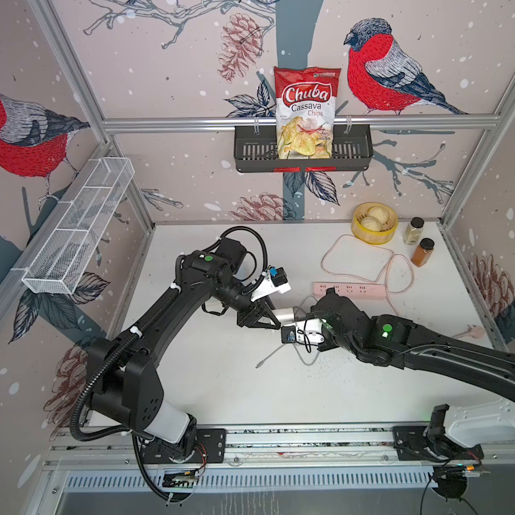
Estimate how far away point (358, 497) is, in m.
0.690
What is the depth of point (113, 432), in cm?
46.3
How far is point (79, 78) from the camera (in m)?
0.830
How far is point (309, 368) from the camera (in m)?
0.869
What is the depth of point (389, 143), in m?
1.056
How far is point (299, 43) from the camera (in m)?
0.826
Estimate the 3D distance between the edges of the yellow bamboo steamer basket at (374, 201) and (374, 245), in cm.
18.0
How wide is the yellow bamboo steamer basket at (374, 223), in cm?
17.9
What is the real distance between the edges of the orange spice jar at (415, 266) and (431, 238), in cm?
10.9
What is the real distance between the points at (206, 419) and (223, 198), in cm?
74.8
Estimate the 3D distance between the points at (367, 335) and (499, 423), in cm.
25.0
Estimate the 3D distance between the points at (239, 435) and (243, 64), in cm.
97.2
